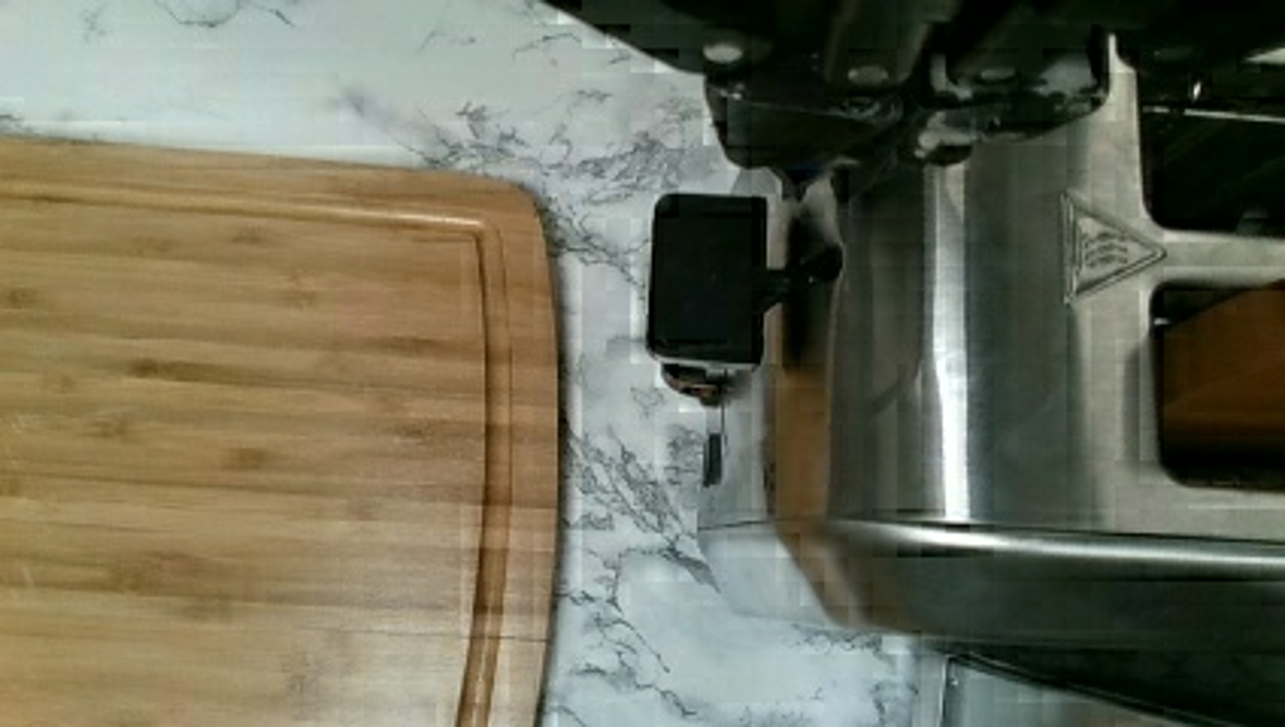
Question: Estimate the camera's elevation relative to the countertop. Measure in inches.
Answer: Around 13.9in.

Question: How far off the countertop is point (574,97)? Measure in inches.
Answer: Around 0.0in.

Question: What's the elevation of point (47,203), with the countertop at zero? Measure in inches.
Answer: Around 0.7in.

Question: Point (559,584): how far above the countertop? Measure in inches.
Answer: Around 0.0in.

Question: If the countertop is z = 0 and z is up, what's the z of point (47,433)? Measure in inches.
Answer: Around 0.7in.

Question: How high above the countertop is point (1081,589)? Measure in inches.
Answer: Around 7.1in.

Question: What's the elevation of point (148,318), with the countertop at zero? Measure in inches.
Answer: Around 0.7in.

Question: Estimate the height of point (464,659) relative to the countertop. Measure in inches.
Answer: Around 0.7in.

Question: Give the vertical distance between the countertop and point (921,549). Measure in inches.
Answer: Around 6.9in.

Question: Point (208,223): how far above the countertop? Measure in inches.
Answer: Around 0.7in.

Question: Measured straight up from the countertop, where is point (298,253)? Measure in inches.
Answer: Around 0.7in.

